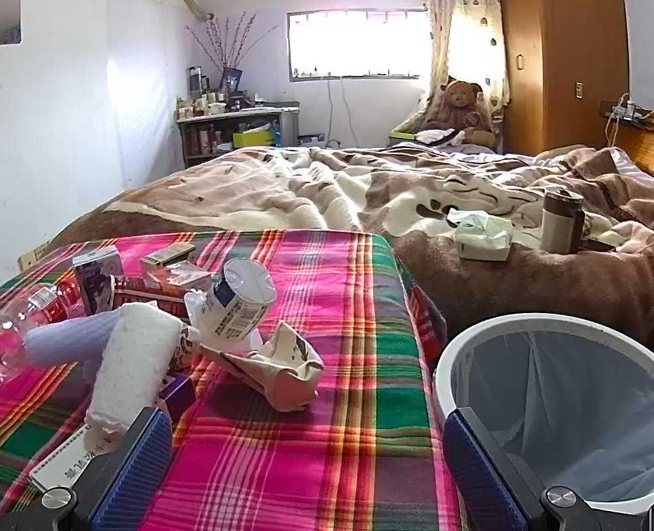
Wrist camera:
the teddy bear at x=459, y=106 depth: 2.45m.
d_depth(the flask at x=563, y=219, the white bin at x=573, y=406): 0.34m.
closest to lens, the tissue pack at x=483, y=236 or point x=337, y=384: Point x=337, y=384.
the wardrobe at x=559, y=26 range from camera: 1.61m.
distance camera to point x=559, y=150: 1.82m.
point x=503, y=191 rearward offset from point x=177, y=352: 0.63m.
deeper of point x=174, y=29 and point x=281, y=77: Point x=281, y=77.
estimated depth of point x=67, y=204: 1.53m.
